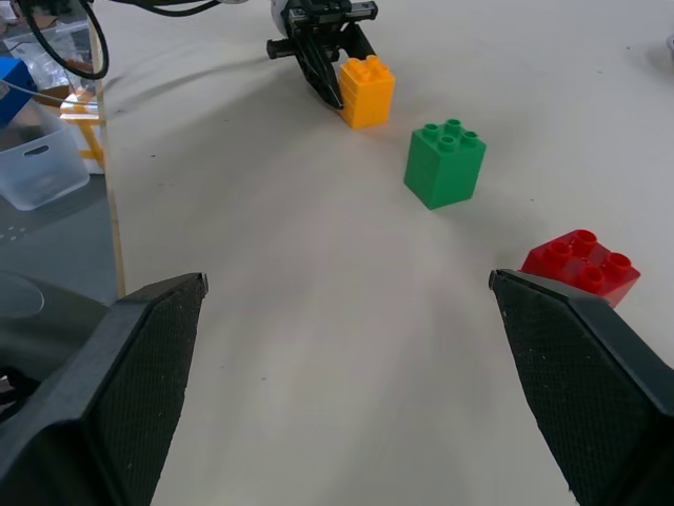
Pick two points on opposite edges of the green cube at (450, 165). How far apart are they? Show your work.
True size ≈ 4.2 cm
Edge pixels: (408, 154), (479, 174)
Size in the image = √((479 − 408)² + (174 − 154)²) = 74 px
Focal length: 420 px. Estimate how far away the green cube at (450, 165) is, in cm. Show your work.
Distance from the camera = focal length × true size / size in the image = 420 × 4.2 / 74 = 23.8 cm
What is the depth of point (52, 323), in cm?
36.6
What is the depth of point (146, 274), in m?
0.20
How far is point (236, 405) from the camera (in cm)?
15.6
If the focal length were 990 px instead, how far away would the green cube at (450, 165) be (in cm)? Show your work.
Distance from the camera = focal length × true size / size in the image = 990 × 4.2 / 74 = 56.2 cm
